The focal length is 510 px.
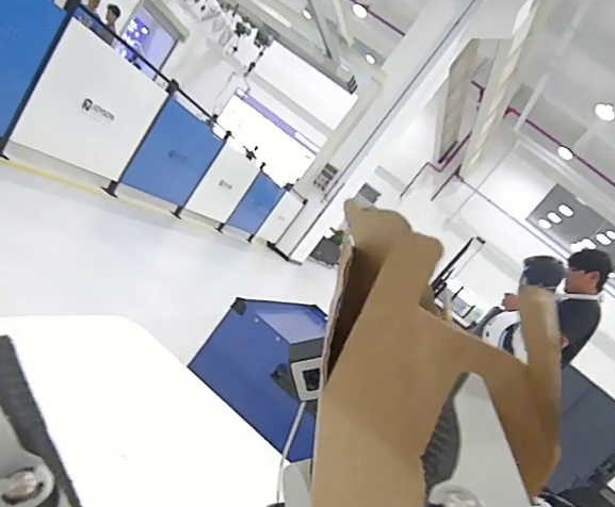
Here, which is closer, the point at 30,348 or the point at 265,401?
the point at 30,348

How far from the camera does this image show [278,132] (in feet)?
23.93

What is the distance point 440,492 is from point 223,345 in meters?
0.81

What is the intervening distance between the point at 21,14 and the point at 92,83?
73.5 cm

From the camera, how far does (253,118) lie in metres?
7.26

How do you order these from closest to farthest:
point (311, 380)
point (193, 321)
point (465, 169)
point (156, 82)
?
point (311, 380)
point (193, 321)
point (156, 82)
point (465, 169)

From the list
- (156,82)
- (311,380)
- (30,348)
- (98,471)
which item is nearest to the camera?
(311,380)

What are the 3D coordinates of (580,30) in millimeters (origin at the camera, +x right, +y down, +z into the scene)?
(2832, -2293, 6176)

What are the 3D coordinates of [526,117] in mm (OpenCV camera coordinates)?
(2947, -1796, 7824)

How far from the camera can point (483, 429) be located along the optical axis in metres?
0.11

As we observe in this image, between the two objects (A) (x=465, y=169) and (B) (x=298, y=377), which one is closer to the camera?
(B) (x=298, y=377)

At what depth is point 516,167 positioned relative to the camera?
25.912 feet

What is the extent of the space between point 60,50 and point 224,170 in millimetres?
2600

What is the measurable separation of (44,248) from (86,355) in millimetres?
2283

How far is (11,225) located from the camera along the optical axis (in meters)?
2.59

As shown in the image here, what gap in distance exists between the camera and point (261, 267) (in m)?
6.32

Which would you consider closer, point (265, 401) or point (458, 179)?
point (265, 401)

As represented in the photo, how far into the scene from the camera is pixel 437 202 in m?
7.64

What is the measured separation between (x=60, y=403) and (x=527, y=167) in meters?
8.16

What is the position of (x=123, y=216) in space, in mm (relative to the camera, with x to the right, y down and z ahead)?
(-1539, -322, 4312)

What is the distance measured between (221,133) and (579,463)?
17.253 feet

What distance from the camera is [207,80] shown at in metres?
7.02

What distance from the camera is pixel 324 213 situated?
6.57 metres
